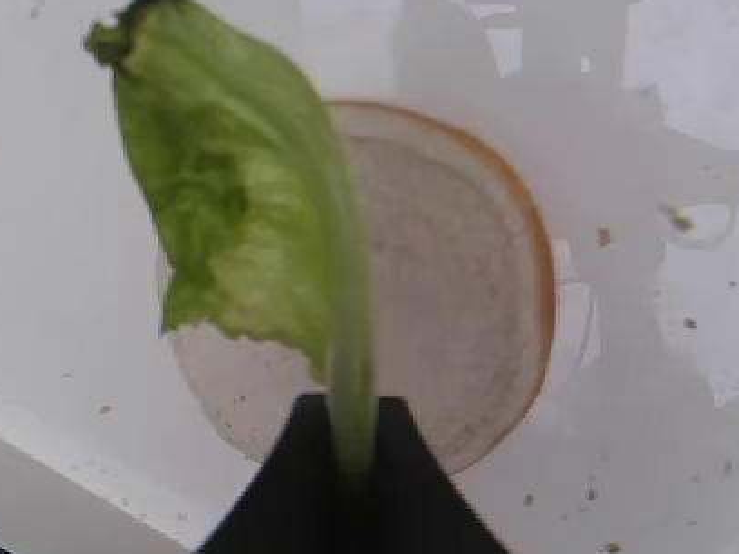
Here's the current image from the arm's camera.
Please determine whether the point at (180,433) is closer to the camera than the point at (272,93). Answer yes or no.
no
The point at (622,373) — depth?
approx. 20.7 centimeters
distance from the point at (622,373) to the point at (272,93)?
approx. 12.3 centimeters
